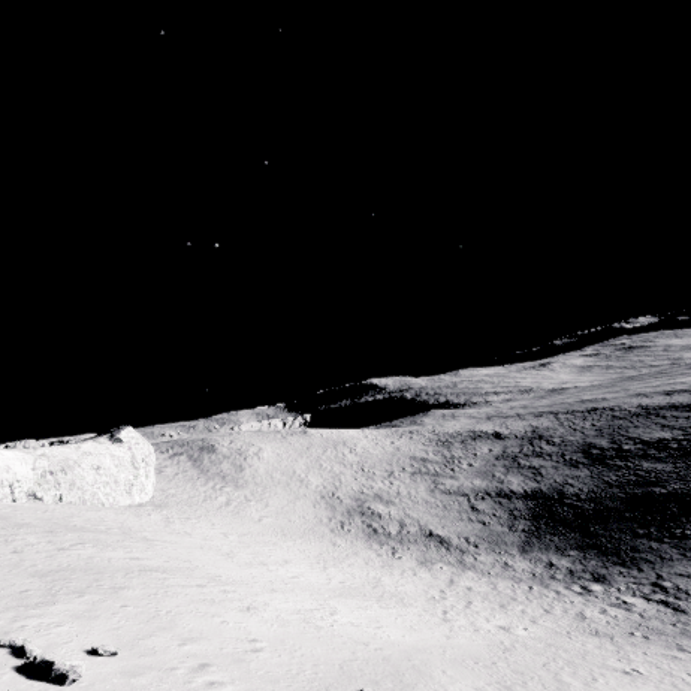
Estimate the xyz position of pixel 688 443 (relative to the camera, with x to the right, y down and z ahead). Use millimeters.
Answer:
(42395, 12485, 56740)

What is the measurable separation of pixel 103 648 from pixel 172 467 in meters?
53.7

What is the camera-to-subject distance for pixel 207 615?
16.6 metres

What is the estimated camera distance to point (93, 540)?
2628 cm

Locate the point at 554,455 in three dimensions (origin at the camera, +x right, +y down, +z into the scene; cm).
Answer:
(2969, 1610, 6577)

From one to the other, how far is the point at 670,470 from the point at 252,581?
4828 centimetres

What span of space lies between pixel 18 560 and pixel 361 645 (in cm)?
1437

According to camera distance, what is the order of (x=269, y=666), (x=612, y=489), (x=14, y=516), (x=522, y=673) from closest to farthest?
(x=269, y=666), (x=522, y=673), (x=14, y=516), (x=612, y=489)

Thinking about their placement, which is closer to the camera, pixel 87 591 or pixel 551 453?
pixel 87 591

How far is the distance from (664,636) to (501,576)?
1569 centimetres

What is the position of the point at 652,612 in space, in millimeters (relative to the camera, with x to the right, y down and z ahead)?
(18204, 15952, 26275)

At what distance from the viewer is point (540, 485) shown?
56413 millimetres

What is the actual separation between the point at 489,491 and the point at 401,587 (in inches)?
1133

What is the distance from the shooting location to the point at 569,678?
1658 cm

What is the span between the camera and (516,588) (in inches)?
1330

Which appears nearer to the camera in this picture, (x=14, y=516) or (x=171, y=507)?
(x=14, y=516)

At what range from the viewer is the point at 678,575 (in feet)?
101

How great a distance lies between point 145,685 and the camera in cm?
1075

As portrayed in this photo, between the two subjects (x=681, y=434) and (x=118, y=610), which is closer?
(x=118, y=610)

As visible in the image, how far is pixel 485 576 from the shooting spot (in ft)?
122

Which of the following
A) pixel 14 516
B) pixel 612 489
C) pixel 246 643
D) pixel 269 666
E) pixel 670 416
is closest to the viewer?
pixel 269 666

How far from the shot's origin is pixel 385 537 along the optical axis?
1880 inches

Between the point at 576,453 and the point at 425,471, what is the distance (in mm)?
20992
